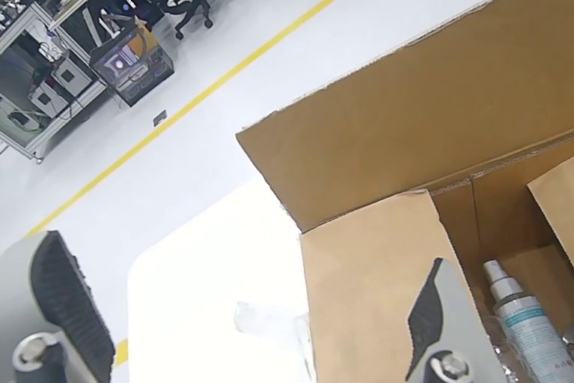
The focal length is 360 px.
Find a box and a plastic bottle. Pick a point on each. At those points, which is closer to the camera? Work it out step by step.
Box: at (554, 87), depth ≈ 25.3 cm
Plastic bottle: at (528, 329), depth ≈ 32.2 cm
Compare the depths: 25.3 < 32.2
Answer: box
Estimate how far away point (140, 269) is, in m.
0.674
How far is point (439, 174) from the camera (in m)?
0.297
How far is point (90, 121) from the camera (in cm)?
332.1
